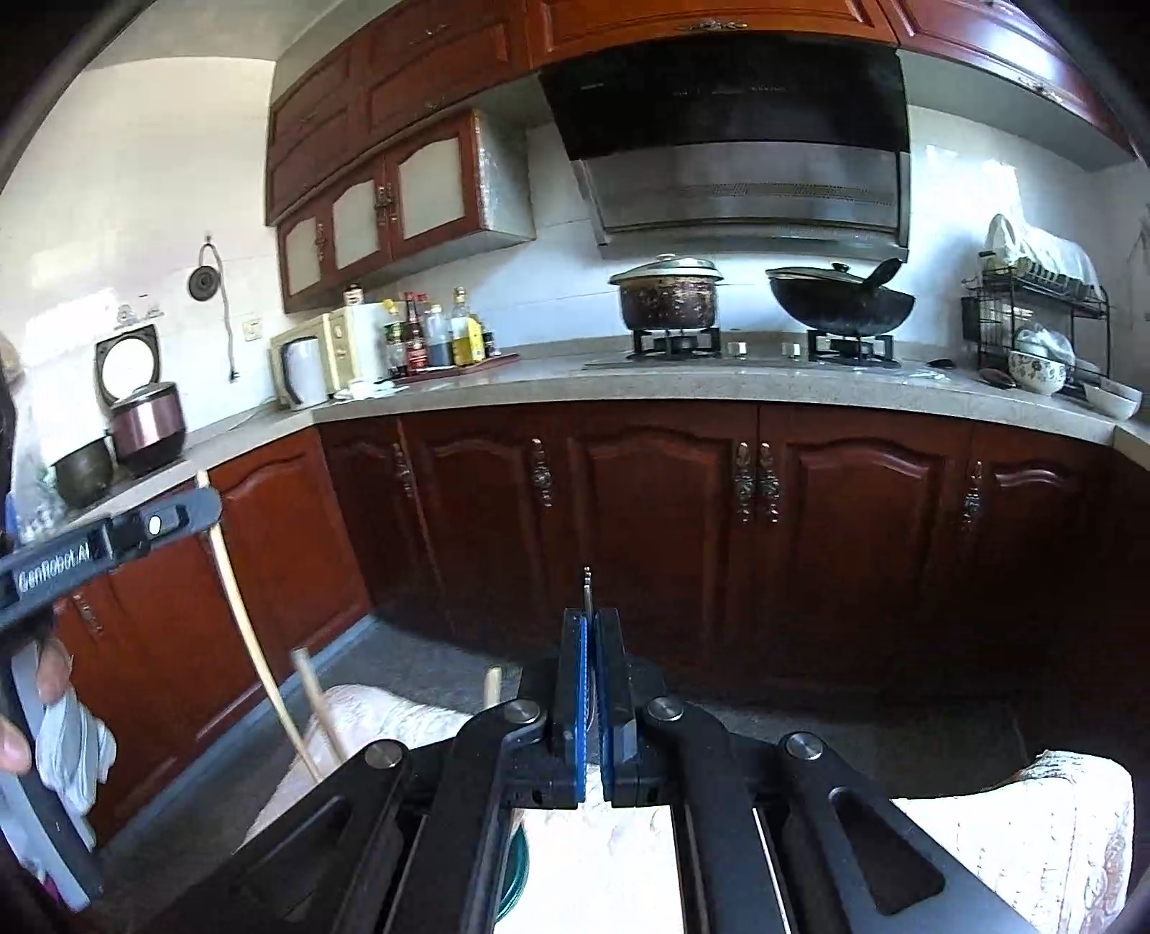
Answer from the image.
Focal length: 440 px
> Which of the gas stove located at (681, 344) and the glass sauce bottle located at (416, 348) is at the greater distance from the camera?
The glass sauce bottle.
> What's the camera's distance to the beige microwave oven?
122.2 cm.
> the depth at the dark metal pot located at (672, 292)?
81.4 cm.
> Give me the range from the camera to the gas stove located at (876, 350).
78.4 cm.
